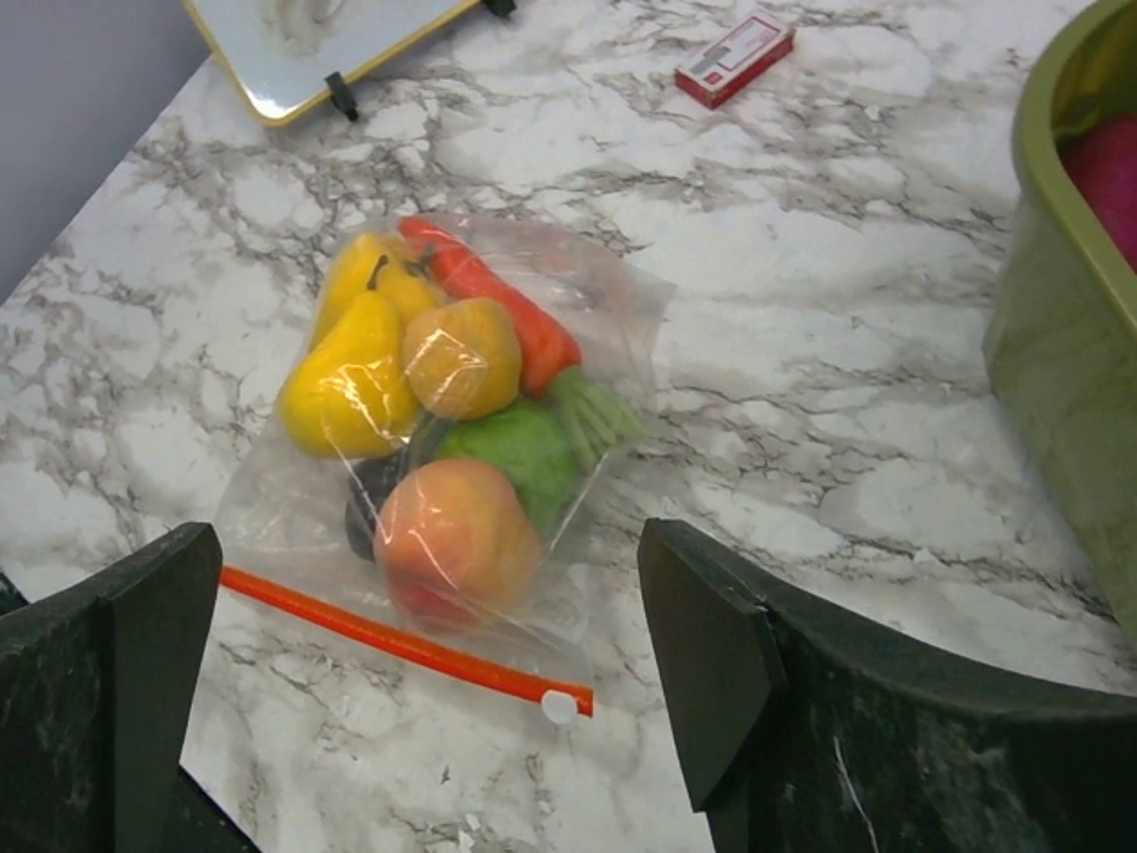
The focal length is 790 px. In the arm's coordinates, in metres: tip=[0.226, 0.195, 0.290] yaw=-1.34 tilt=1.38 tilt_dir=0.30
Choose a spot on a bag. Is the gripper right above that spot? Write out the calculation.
Bag: at (463, 405)
Where the gripper would land: (641, 726)
Offset right in the image ≈ -0.057 m
Offset up in the image ≈ 0.138 m
Image right, in the arm's axes = (cos(yaw), sin(yaw)) = (cos(-1.34), sin(-1.34)) = (0.229, -0.973)
Image up, in the arm's axes = (-sin(yaw), cos(yaw)) = (0.973, 0.229)
Move = offset right * image right + offset up * image up = -0.057 * (0.229, -0.973) + 0.138 * (0.973, 0.229) = (0.121, 0.087) m
Target = tip + move = (0.226, 0.195) + (0.121, 0.087) = (0.347, 0.282) m
Distance to move = sqrt(0.121^2 + 0.087^2) = 0.149 m
Lined up (within 0.02 m)? 0.149 >= 0.02, so no
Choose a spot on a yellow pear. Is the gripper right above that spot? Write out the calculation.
Yellow pear: at (351, 411)
Where the gripper would land: (641, 726)
Offset right in the image ≈ -0.110 m
Offset up in the image ≈ 0.139 m
Image right, in the arm's axes = (cos(yaw), sin(yaw)) = (cos(-1.34), sin(-1.34)) = (0.229, -0.973)
Image up, in the arm's axes = (-sin(yaw), cos(yaw)) = (0.973, 0.229)
Move = offset right * image right + offset up * image up = -0.110 * (0.229, -0.973) + 0.139 * (0.973, 0.229) = (0.110, 0.139) m
Target = tip + move = (0.226, 0.195) + (0.110, 0.139) = (0.336, 0.334) m
Distance to move = sqrt(0.110^2 + 0.139^2) = 0.177 m
Lined up (within 0.02 m)? 0.177 >= 0.02, so no
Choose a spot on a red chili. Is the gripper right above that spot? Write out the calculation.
Red chili: at (469, 281)
Where the gripper would land: (641, 726)
Offset right in the image ≈ -0.057 m
Offset up in the image ≈ 0.222 m
Image right, in the arm's axes = (cos(yaw), sin(yaw)) = (cos(-1.34), sin(-1.34)) = (0.229, -0.973)
Image up, in the arm's axes = (-sin(yaw), cos(yaw)) = (0.973, 0.229)
Move = offset right * image right + offset up * image up = -0.057 * (0.229, -0.973) + 0.222 * (0.973, 0.229) = (0.203, 0.106) m
Target = tip + move = (0.226, 0.195) + (0.203, 0.106) = (0.429, 0.301) m
Distance to move = sqrt(0.203^2 + 0.106^2) = 0.229 m
Lined up (within 0.02 m)? 0.229 >= 0.02, so no
